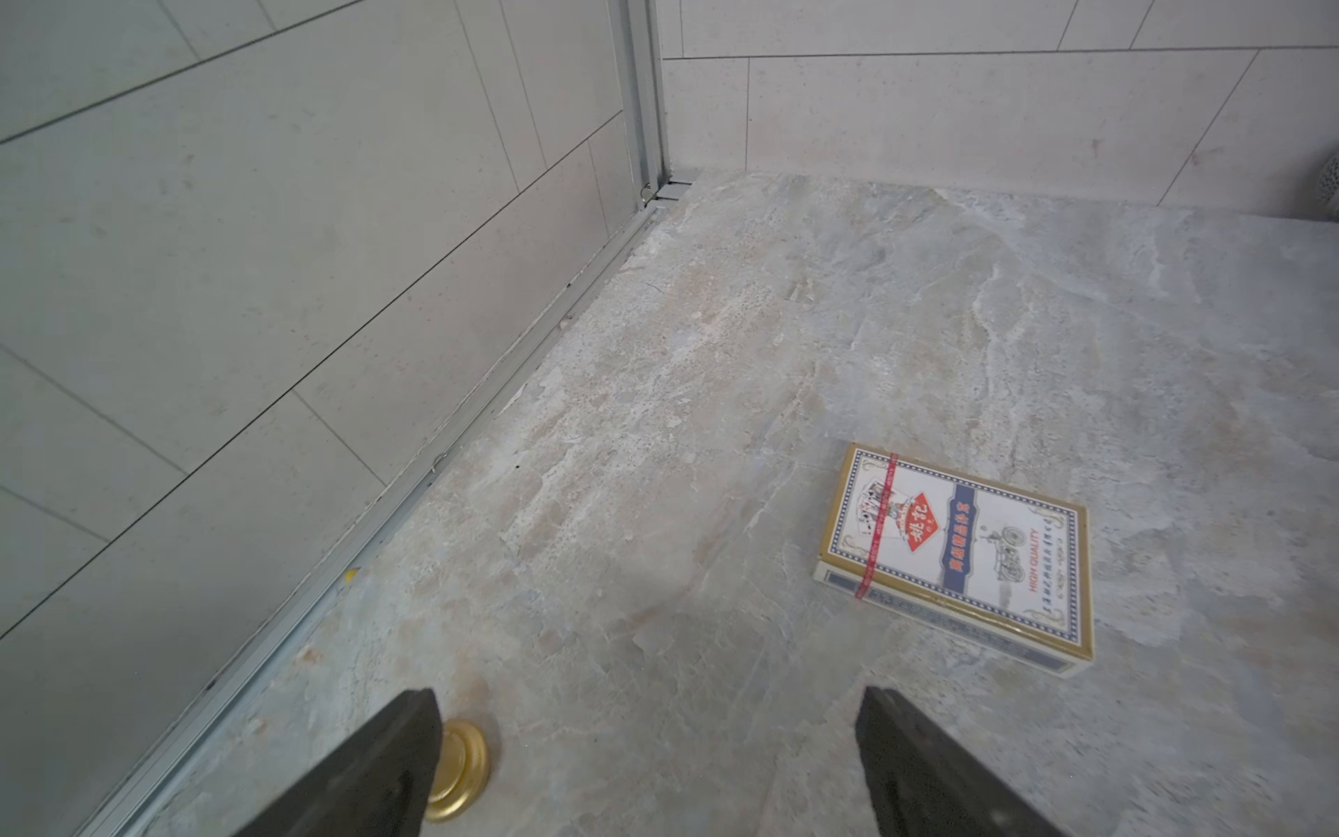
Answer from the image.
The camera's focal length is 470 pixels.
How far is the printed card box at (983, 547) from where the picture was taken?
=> 17.2 cm
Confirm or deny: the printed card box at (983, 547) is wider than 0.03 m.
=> yes
